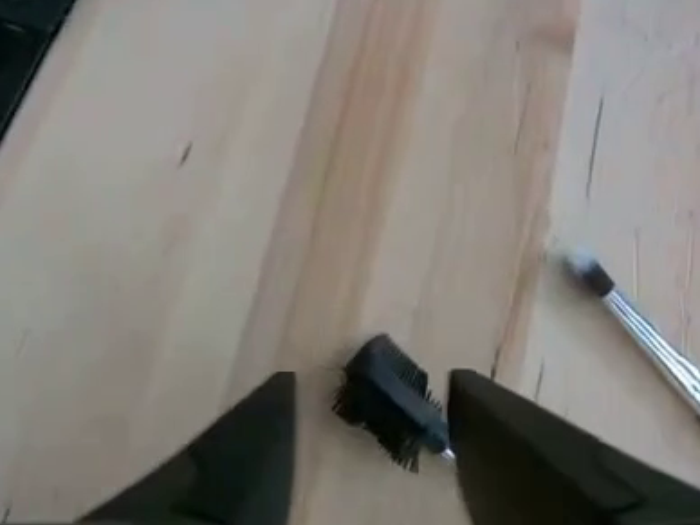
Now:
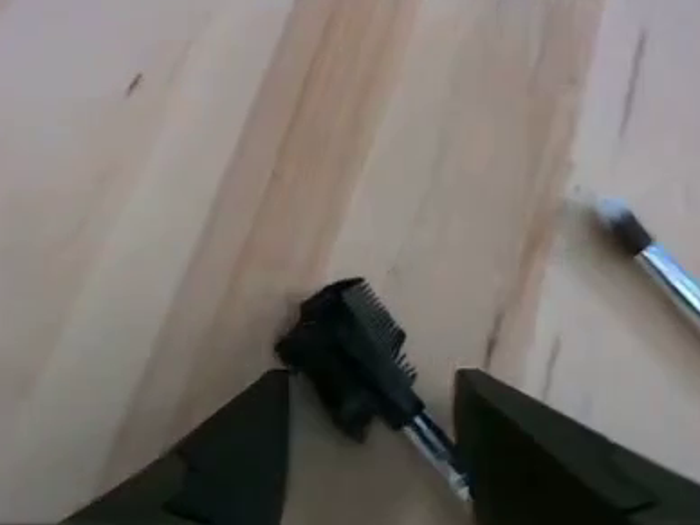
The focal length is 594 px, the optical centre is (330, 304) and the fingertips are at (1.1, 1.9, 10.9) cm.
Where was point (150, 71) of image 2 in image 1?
[198, 139]
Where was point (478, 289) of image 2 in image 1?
[482, 327]
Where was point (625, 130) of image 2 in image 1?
[589, 188]
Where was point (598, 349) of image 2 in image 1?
[573, 372]
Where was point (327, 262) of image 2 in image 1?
[363, 310]
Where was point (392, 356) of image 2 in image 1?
[421, 397]
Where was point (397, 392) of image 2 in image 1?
[435, 428]
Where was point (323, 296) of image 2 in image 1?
[360, 354]
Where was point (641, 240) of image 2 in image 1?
[605, 285]
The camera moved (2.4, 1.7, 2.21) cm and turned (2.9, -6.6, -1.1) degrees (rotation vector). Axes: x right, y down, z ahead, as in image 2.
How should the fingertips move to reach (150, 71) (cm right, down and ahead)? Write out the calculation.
Same point in image 1: (198, 139)
Lens distortion: small
Without the rotation = (198, 139) rotated by (-2.9, 6.6, 1.1) degrees = (272, 172)
Disparity in x = 272 − 150 = 122 px
Pixels from centre = 272 − 330 = -58 px
Depth = (focal length × move right − pixels from centre × move ahead) ÷ disparity = (594 × 2.4 − (-58) × 2.21) ÷ 122 = (1425.6 − (-128.18)) ÷ 122 = 1553.78 ÷ 122 = 12.7 cm
Right of the camera = (x − centre x) × depth ÷ focal length = (150 − 330) × 12.7 ÷ 594 = -3.8 cm
Down from the camera = (y − centre y) × depth ÷ focal length = (71 − 304) × 12.7 ÷ 594 = -5.0 cm
Offset = (right, down, depth) − fingertips = (-3.8, -5.0, 12.7) − (1.1, 1.9, 10.9) = (-4.9, -6.9, 1.8) cm
Between the fingers? no
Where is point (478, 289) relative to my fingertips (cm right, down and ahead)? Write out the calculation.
Same point in image 1: (482, 327)
Lens distortion: small
Without the rotation = (482, 327) rotated by (-2.9, 6.6, 1.1) degrees = (557, 362)
Disparity in x = 557 − 478 = 79 px
Pixels from centre = 557 − 330 = 227 px
Depth = (focal length × move right − pixels from centre × move ahead) ÷ disparity = (594 × 2.4 − 227 × 2.21) ÷ 79 = (1425.6 − 501.67) ÷ 79 = 923.93 ÷ 79 = 11.7 cm
Right of the camera = (x − centre x) × depth ÷ focal length = (478 − 330) × 11.7 ÷ 594 = 2.9 cm
Down from the camera = (y − centre y) × depth ÷ focal length = (289 − 304) × 11.7 ÷ 594 = -0.3 cm
Offset = (right, down, depth) − fingertips = (2.9, -0.3, 11.7) − (1.1, 1.9, 10.9) = (1.8, -2.2, 0.8) cm
Between the fingers? maybe
